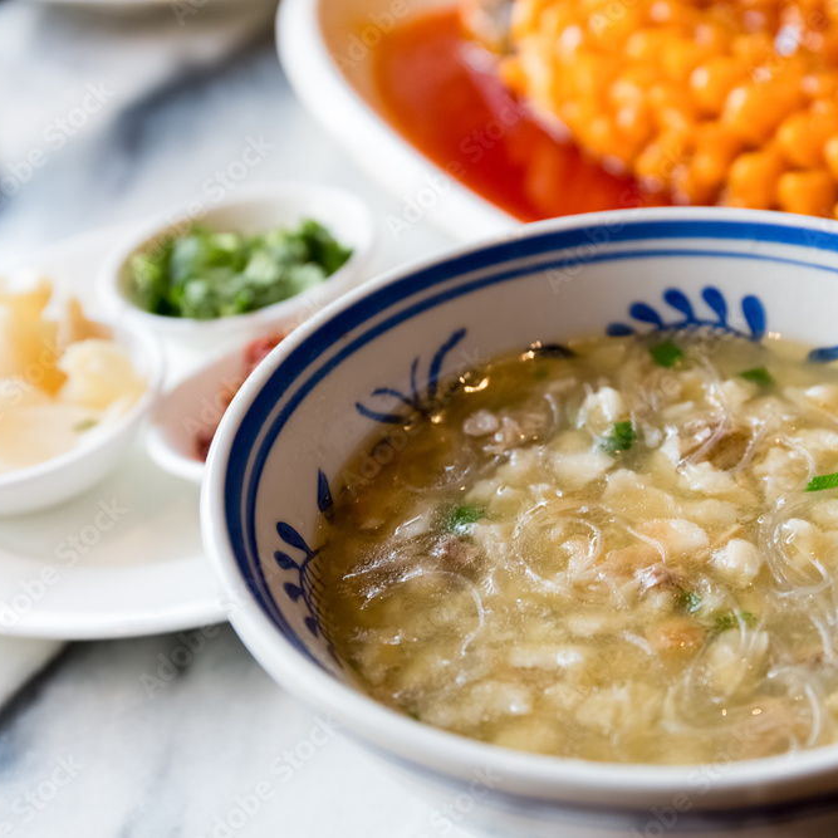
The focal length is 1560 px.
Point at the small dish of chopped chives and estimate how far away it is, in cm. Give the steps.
Position in the image: (240, 264)
Edges: (104, 299), (373, 229)
Apparent size = √((373 − 104)² + (299 − 229)²) = 278 px
True size ≈ 7.8 cm
Distance = focal length × true size / apparent size = 1560 × 7.8 / 278 = 43.8 cm
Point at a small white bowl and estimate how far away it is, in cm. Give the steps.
Position in the image: (248, 221)
Edges: (102, 304), (371, 219)
Apparent size = √((371 − 102)² + (304 − 219)²) = 282 px
True size ≈ 8.1 cm
Distance = focal length × true size / apparent size = 1560 × 8.1 / 282 = 44.8 cm
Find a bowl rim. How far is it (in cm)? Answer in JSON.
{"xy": [669, 780], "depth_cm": 23.1}
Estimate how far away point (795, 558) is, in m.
0.289
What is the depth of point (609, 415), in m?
0.320
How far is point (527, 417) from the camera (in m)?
0.323
